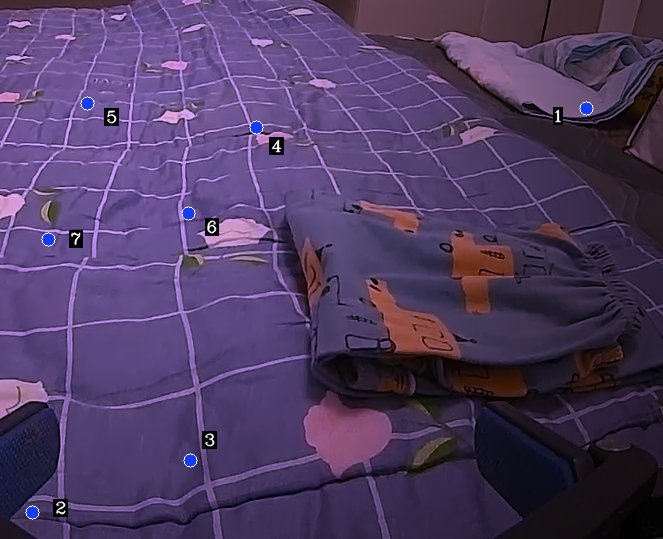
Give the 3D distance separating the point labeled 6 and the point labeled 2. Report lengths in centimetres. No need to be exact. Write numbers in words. Thirty-one centimetres.
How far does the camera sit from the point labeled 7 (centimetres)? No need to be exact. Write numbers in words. Forty-four centimetres.
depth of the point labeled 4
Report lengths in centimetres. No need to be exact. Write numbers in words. Sixty-seven centimetres.
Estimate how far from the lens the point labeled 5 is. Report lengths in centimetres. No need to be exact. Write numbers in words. Seventy-two centimetres.
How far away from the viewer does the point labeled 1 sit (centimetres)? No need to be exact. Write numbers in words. One hundred fourteen centimetres.
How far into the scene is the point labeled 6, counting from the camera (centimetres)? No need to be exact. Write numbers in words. Fifty centimetres.
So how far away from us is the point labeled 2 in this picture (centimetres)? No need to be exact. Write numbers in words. Twenty-three centimetres.
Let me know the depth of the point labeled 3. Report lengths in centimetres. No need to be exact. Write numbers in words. Twenty-seven centimetres.
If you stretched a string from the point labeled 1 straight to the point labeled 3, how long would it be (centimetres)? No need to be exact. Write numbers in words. One hundred ten centimetres.
